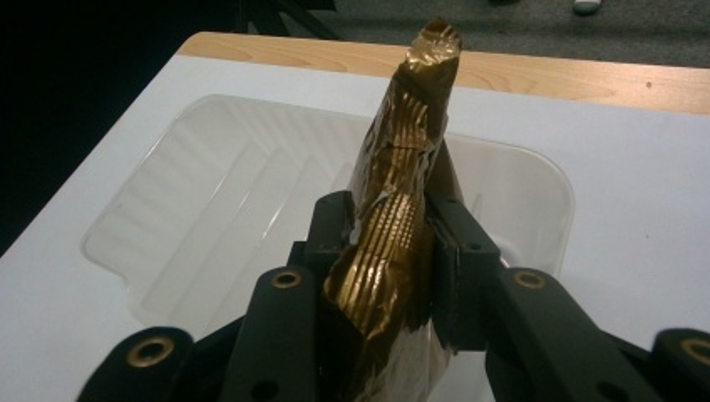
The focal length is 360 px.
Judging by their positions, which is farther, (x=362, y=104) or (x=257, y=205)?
(x=362, y=104)

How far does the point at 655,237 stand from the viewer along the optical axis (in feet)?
0.660

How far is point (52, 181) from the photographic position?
0.471 m

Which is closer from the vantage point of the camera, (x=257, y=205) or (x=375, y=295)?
(x=375, y=295)

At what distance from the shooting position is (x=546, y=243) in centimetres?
19.3

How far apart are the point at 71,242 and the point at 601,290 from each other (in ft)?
1.433

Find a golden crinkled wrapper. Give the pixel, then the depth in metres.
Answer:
(394,243), 0.077 metres

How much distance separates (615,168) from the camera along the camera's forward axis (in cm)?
22.8

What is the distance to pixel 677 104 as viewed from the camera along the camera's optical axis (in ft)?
0.845

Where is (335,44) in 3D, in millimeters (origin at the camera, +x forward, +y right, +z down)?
(406, -20, -177)

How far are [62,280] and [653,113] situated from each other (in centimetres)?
48.9

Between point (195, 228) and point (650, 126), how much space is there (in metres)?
0.311

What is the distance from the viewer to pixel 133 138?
403 millimetres

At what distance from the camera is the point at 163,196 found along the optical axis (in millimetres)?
243

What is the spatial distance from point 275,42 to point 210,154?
239 mm

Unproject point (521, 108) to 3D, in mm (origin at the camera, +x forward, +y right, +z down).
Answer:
(271, 126, -70)

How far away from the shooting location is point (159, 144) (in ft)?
0.784

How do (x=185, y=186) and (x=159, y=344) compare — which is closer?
(x=159, y=344)
